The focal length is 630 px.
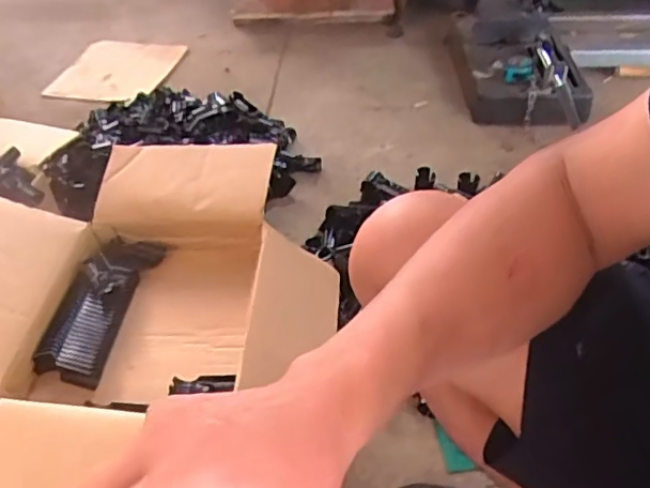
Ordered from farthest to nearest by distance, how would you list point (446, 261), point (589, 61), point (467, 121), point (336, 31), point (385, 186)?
1. point (336, 31)
2. point (589, 61)
3. point (467, 121)
4. point (385, 186)
5. point (446, 261)

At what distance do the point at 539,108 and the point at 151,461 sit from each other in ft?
4.23

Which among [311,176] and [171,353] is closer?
[171,353]

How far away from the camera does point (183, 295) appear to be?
904mm

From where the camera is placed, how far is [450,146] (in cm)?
133.8

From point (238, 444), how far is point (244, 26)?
1.66 m

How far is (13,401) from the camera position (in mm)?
707

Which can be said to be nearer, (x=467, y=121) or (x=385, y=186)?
(x=385, y=186)

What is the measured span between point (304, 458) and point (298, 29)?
5.463ft

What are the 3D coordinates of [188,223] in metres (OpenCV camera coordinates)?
(-0.198, -0.030, 0.917)

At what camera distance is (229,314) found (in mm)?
849

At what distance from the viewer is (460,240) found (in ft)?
1.28

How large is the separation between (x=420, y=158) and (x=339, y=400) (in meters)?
1.04

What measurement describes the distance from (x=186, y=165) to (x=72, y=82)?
83.7cm

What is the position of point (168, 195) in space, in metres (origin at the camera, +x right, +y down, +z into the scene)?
(-0.224, -0.070, 0.902)

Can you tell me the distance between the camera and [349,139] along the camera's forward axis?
52.59 inches

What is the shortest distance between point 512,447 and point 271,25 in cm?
154.3

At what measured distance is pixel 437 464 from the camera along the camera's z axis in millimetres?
783

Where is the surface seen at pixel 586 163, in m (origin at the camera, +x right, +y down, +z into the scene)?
(0.166, -0.051, 0.397)

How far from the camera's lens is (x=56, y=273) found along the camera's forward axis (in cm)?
88.6

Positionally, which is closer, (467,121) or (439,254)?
(439,254)

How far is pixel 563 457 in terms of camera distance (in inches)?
17.91

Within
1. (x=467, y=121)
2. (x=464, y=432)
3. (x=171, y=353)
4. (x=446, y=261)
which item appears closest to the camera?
(x=446, y=261)
